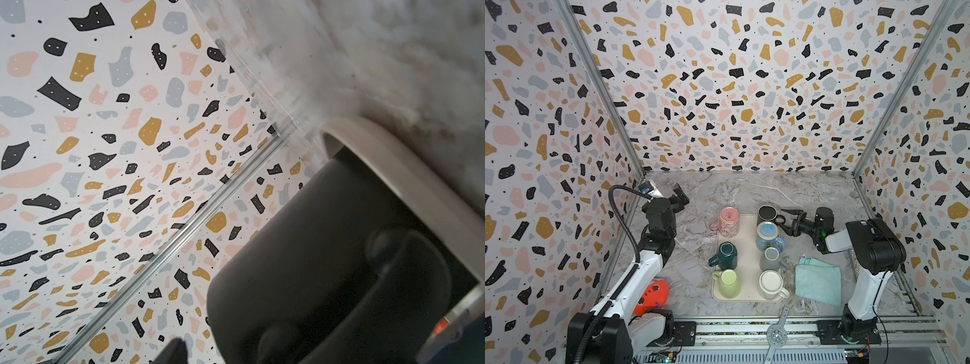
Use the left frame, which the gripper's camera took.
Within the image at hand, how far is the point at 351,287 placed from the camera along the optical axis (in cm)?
10.0

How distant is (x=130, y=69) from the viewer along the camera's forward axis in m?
0.455

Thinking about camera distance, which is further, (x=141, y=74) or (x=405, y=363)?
(x=141, y=74)

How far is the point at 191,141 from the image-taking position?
2.168 feet

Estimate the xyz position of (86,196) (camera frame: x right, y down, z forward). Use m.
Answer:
(-0.278, 0.024, 0.592)

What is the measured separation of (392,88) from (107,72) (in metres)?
0.440

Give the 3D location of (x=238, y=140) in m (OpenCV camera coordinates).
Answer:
(-0.005, -0.098, 0.769)

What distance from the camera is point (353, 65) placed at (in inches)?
3.64

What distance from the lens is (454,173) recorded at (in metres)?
0.083

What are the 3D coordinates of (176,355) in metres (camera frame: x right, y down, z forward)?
(-0.018, 0.046, 0.088)

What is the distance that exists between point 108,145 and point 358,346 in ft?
1.748

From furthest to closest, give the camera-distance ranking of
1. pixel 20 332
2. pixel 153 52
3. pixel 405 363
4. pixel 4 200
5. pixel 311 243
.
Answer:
pixel 20 332 → pixel 4 200 → pixel 153 52 → pixel 311 243 → pixel 405 363

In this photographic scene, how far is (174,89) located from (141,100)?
5.8 cm

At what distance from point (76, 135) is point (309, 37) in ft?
1.515

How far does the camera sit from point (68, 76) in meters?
0.414

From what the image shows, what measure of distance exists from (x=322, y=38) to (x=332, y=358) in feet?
0.298

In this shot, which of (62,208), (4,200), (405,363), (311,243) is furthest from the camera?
(62,208)

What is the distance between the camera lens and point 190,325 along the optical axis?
0.905 meters

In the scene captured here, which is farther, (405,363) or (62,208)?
(62,208)

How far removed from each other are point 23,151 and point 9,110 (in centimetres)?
7.0

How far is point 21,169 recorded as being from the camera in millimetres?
475

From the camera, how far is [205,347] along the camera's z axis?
0.882 metres

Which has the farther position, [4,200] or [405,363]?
[4,200]
